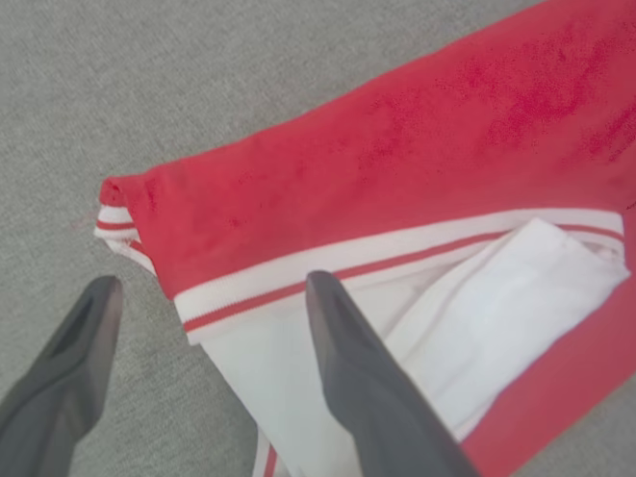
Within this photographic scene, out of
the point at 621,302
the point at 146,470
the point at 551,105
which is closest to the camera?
the point at 146,470

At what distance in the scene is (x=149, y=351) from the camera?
18.7cm

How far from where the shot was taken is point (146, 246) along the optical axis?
0.19 metres

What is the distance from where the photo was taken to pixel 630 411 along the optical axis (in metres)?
0.21

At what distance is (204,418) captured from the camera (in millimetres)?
183

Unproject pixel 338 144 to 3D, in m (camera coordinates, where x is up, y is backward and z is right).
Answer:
(0.042, -0.215, 0.009)

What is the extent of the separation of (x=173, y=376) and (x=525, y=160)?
17.8 centimetres

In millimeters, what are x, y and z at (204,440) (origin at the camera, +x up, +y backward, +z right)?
(-81, -180, -45)

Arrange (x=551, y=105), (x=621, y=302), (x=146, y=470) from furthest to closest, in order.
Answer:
1. (x=551, y=105)
2. (x=621, y=302)
3. (x=146, y=470)

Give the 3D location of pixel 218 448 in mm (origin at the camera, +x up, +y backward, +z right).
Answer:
(-84, -180, -39)

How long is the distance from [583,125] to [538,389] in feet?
0.39

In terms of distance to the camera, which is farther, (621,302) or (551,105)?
(551,105)

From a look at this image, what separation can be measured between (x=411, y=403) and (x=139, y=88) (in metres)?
0.21

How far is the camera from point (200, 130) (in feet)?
0.72

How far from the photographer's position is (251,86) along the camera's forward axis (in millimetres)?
229

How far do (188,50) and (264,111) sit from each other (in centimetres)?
5.4

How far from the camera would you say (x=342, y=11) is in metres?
0.25

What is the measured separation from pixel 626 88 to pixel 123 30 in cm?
24.6

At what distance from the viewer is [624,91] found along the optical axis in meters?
0.24

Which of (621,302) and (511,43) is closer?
(621,302)

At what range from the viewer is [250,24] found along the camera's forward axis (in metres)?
0.24

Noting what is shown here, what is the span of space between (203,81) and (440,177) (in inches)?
4.75
